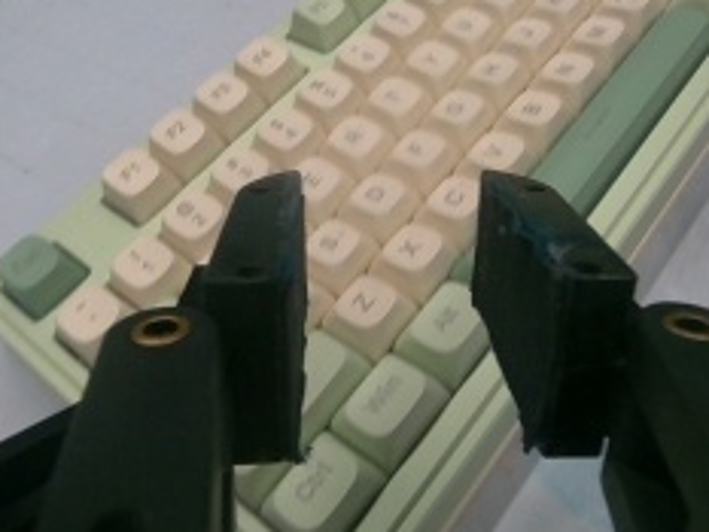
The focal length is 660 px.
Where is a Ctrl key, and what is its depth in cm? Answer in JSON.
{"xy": [327, 490], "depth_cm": 13.3}
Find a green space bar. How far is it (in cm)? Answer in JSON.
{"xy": [591, 153], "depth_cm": 17.2}
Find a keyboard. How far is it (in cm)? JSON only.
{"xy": [537, 41], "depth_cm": 19.9}
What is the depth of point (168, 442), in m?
0.059
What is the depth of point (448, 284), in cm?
15.8
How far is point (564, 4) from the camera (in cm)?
20.7
